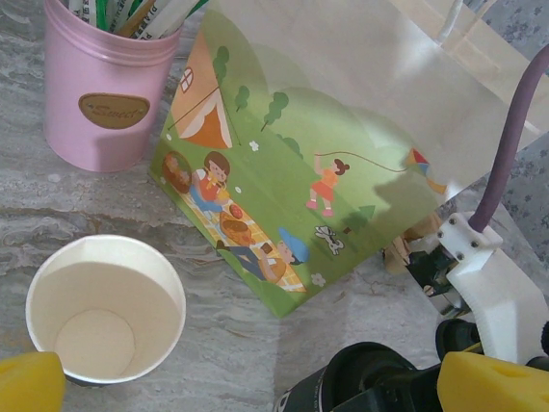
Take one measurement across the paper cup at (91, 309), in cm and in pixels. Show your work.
True size ~ 8.7 cm
Opposite edges: (25, 309), (186, 309)
Size in pixels = 186 - 25 = 161 px
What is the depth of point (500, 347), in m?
0.17
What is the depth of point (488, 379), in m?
0.07
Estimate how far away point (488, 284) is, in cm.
17.5
